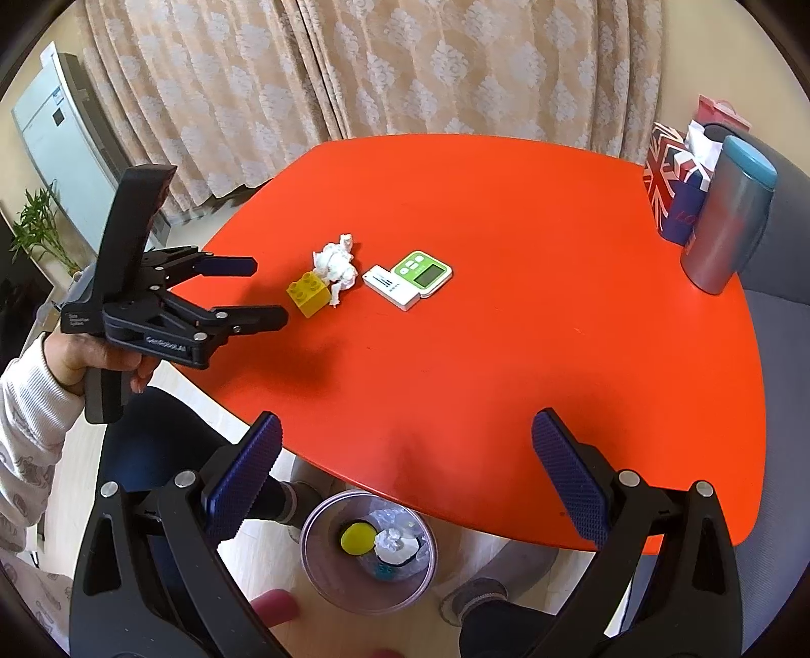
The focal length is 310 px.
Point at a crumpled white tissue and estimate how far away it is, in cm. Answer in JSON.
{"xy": [333, 262], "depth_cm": 29.1}
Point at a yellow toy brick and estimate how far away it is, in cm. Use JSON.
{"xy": [307, 293], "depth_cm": 27.2}
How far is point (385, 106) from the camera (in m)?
0.961
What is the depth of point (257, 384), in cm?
24.8
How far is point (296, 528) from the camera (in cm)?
55.1
